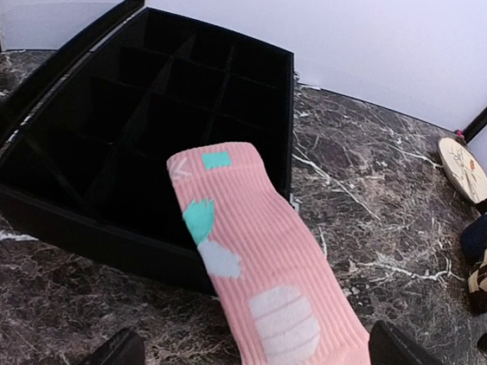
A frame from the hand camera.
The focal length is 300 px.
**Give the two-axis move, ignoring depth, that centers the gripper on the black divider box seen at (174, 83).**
Left 3.9 inches; up 2.5 inches

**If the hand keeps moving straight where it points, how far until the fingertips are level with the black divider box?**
12.5 inches

